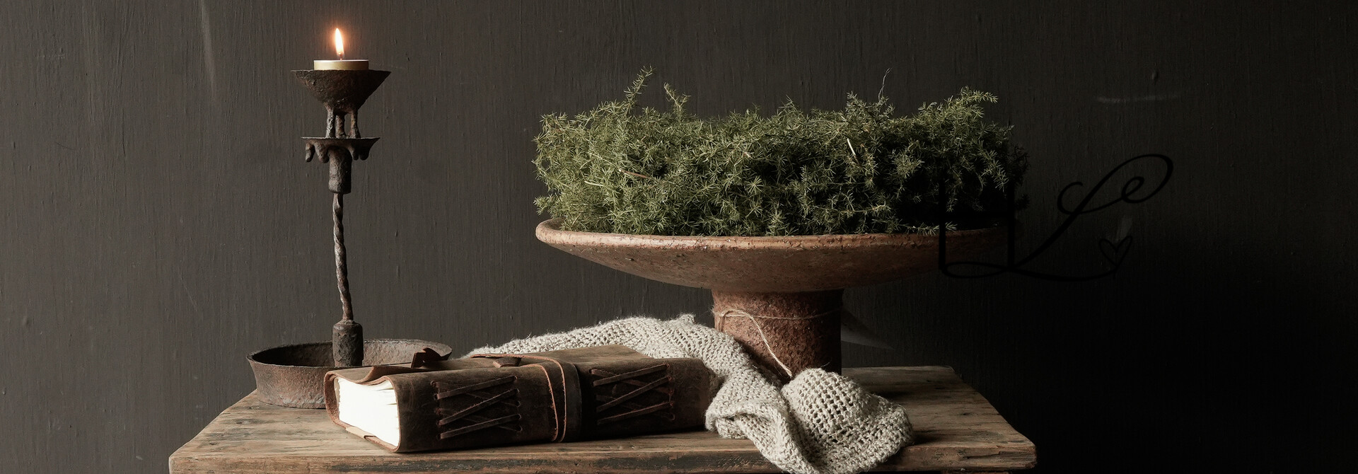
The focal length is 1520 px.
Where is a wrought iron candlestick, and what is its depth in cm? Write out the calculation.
Position in the image: (339, 162)
Endpoints: (339, 72), (345, 366)
Size in the image = √((345 - 339)² + (366 - 72)²) = 294 px
Real size ≈ 21.2 cm
Depth = focal length · real size / size in the image = 1520 · 21.2 / 294 = 109.6 cm
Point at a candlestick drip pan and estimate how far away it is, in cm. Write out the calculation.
Position in the image: (312, 367)
Endpoints: (255, 383), (451, 348)
Size in the image = √((451 - 255)² + (383 - 348)²) = 199 px
Real size ≈ 14.6 cm
Depth = focal length · real size / size in the image = 1520 · 14.6 / 199 = 111.5 cm
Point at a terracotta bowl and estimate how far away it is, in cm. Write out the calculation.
Position in the image: (773, 277)
Endpoints: (537, 233), (997, 245)
Size in the image = √((997 - 537)² + (245 - 233)²) = 460 px
Real size ≈ 31.6 cm
Depth = focal length · real size / size in the image = 1520 · 31.6 / 460 = 104.4 cm
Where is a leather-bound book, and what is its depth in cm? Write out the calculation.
Position in the image: (520, 400)
Endpoints: (327, 407), (713, 389)
Size in the image = √((713 - 327)² + (407 - 389)²) = 386 px
Real size ≈ 25.5 cm
Depth = focal length · real size / size in the image = 1520 · 25.5 / 386 = 100.4 cm
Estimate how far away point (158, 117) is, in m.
1.439
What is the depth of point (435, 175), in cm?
144.1
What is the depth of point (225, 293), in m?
1.460
